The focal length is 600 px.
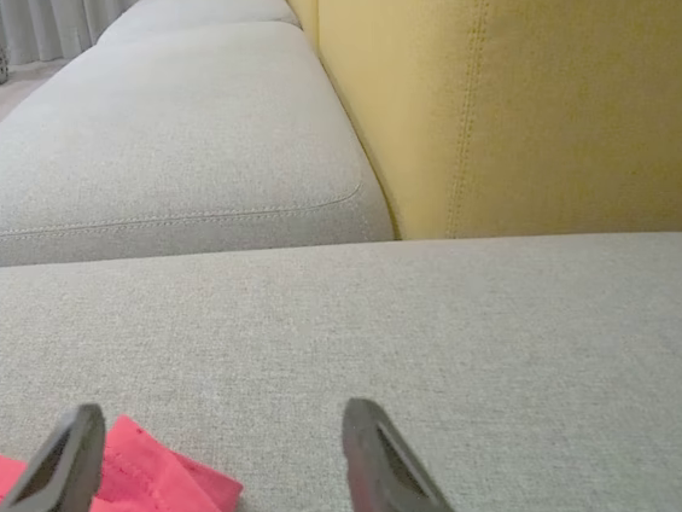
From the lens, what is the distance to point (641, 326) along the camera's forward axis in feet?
1.11

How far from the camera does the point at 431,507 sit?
0.268ft

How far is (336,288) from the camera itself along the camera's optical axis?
1.225 ft

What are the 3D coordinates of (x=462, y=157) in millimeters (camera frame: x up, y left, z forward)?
(81, -101, 568)

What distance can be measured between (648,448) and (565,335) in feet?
0.27

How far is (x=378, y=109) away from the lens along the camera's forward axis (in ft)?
2.53

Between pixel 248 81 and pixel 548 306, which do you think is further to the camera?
pixel 248 81

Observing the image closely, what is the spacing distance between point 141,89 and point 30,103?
21.3 centimetres

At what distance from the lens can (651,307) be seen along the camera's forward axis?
359 millimetres

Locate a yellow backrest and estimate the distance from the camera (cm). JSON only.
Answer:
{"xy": [589, 46], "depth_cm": 51.7}

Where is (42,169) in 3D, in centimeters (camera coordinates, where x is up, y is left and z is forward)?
(10.1, 33.1, 64.6)

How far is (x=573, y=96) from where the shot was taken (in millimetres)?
532

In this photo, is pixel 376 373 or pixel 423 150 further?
pixel 423 150

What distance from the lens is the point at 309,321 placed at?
33.4cm

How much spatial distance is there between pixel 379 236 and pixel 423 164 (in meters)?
0.08

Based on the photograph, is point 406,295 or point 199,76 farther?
point 199,76

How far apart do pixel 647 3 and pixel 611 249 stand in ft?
0.62

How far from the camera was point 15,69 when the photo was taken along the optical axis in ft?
10.84
